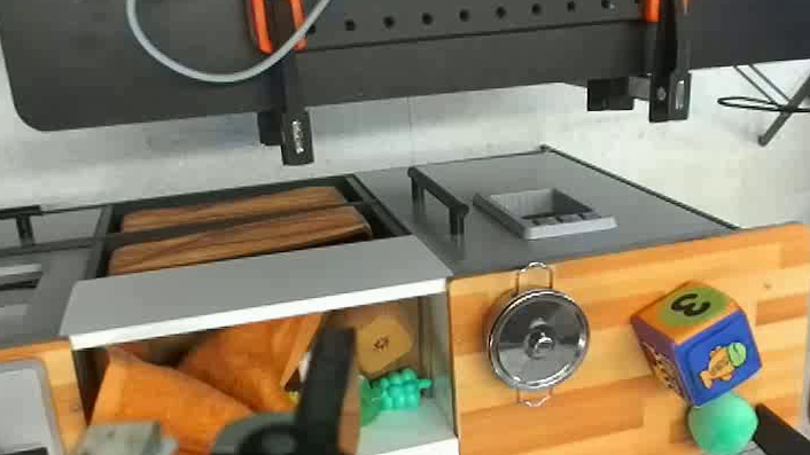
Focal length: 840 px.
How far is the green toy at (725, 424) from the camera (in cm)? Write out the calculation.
True span ~ 6.4 cm
Edge pixels: (694, 439), (754, 412)
Span in pixels = sqrt((754 - 694)**2 + (439 - 412)**2) = 66 px
Depth = focal length * true span / span in pixels = 840 * 6.4 / 66 = 81.5 cm
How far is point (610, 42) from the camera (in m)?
0.595
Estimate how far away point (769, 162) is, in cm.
146.6
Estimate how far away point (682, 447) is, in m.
0.876
